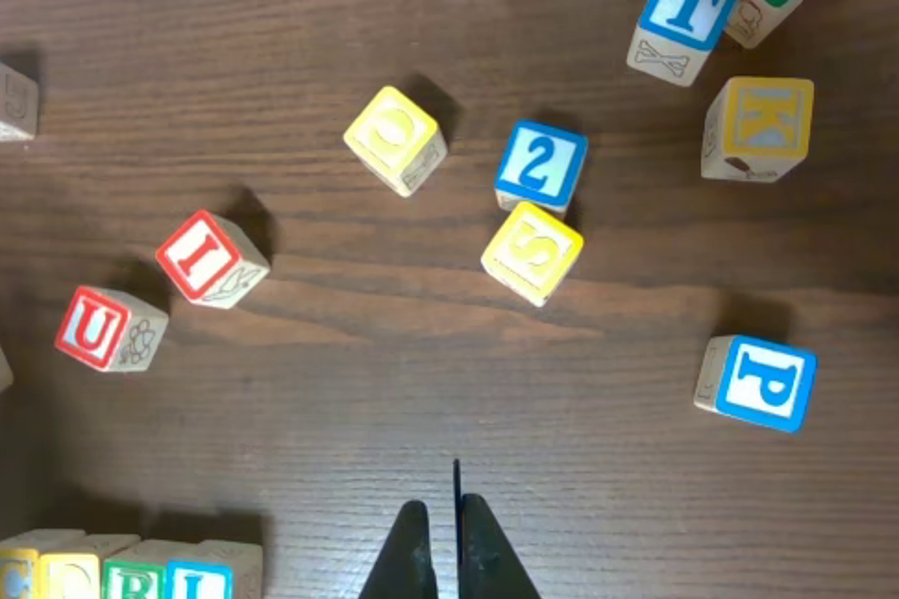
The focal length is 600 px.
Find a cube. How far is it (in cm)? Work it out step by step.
Location: (757, 376)
Endpoints: (746, 420), (765, 342)
Size in pixels = √((765 - 746)² + (420 - 342)²) = 80 px
Actual size ≈ 2.9 cm
Depth = focal length · actual size / size in pixels = 600 · 2.9 / 80 = 21.8 cm
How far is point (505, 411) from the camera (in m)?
0.26
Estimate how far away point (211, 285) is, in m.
0.25
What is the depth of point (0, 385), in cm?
29.8
